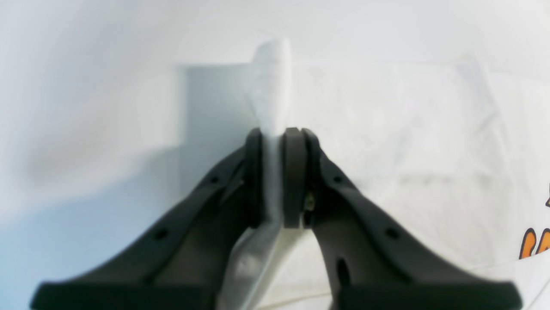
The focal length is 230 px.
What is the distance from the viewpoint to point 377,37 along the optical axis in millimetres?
163

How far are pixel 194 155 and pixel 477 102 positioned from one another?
21.9 cm

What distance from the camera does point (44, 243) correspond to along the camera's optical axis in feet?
0.293

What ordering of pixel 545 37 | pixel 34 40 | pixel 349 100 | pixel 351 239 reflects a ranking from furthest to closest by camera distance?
pixel 545 37, pixel 349 100, pixel 34 40, pixel 351 239

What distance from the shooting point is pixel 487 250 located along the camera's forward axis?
0.168 m

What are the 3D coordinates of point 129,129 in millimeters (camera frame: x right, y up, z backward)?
(-68, 13, -106)

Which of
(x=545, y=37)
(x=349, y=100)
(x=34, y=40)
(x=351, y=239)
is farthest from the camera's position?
(x=545, y=37)

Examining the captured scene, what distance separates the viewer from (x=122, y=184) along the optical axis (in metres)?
0.101

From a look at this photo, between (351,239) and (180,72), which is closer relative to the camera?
(351,239)

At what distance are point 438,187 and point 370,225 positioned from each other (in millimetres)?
130

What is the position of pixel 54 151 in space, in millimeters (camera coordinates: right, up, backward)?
(-93, 3, -96)

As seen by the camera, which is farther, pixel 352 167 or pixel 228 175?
pixel 352 167

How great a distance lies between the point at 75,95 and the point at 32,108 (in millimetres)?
16

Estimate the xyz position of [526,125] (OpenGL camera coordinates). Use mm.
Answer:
(218, 29, -202)

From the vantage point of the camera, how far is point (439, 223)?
159 mm

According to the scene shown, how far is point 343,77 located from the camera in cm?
15.1

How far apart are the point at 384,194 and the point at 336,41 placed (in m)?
0.103

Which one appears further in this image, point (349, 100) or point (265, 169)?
point (349, 100)

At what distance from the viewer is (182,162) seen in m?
0.110

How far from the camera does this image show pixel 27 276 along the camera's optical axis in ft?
0.283

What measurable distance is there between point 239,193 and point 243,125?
0.049 m

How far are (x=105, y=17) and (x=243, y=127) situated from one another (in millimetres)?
84

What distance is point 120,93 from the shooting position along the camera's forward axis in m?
0.107
